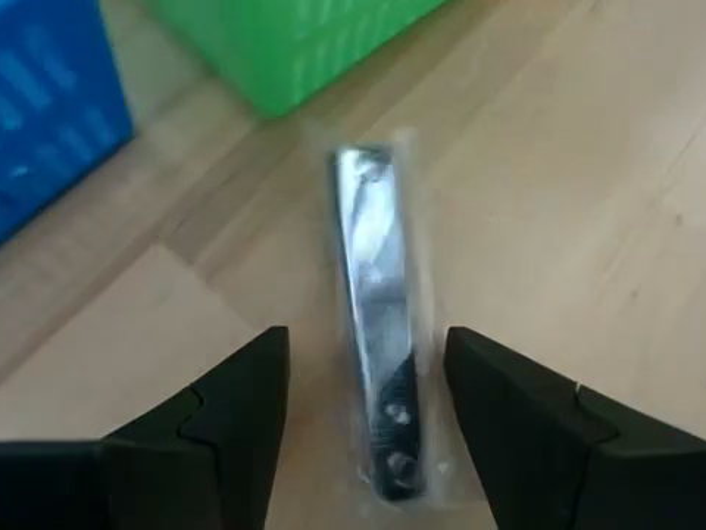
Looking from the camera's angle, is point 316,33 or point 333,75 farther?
point 333,75

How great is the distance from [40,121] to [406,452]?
0.359ft

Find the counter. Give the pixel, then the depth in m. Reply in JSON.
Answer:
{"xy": [589, 192], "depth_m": 0.130}

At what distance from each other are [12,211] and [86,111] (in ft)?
0.108

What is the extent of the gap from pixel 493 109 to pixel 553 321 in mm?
63

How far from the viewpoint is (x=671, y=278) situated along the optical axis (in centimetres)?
12.2

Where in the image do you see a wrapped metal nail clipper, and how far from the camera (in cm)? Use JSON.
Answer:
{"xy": [371, 331], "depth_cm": 10.9}

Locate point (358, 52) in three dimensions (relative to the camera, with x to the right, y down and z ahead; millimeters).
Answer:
(1, -61, 137)

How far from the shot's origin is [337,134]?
13.5 centimetres

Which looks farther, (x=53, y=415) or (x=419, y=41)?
(x=419, y=41)

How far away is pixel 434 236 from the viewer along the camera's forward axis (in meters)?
0.125

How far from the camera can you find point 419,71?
14.4 cm

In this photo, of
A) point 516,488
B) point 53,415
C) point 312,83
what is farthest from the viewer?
point 312,83

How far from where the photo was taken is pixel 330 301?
11.8 centimetres

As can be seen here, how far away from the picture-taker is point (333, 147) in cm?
13.3

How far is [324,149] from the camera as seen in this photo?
0.133 m

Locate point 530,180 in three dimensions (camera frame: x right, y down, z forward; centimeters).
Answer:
(4.8, -2.3, 13.1)

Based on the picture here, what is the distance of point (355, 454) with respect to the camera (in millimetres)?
105

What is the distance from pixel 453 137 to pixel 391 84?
0.025 metres
